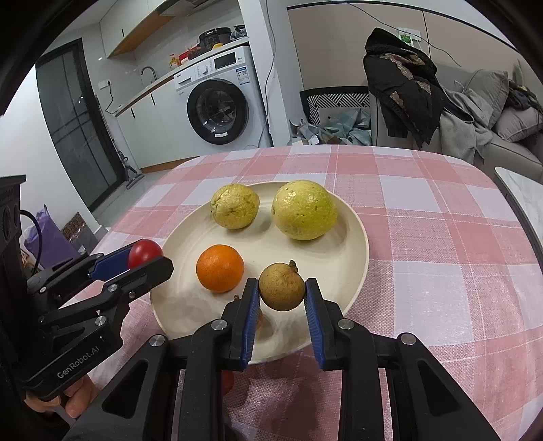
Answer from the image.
1. Which is further into the scene, the brown fruit at column 281, row 287 or pixel column 418, row 82?
(1) the brown fruit at column 281, row 287
(2) pixel column 418, row 82
2
2. Pixel column 175, row 237 is how far from the camera?
(1) 5.7 cm
(2) 13.8 cm
(3) 21.5 cm
(4) 8.8 cm
3
3. What's the depth to pixel column 428, row 195?
(1) 13.8 cm
(2) 22.1 cm
2
4. Give me the depth of pixel column 244, row 380.
(1) 6.6 cm
(2) 39.1 cm
(3) 21.6 cm
(4) 11.9 cm
4
5. What's the camera depth reading for pixel column 211, row 110?
(1) 132.4 cm
(2) 63.3 cm
1
6. How long would a straight line from pixel column 175, row 237 to the brown fruit at column 281, row 287 be?
(1) 75.1 cm
(2) 35.0 cm
(3) 16.3 cm
(4) 7.6 cm
3
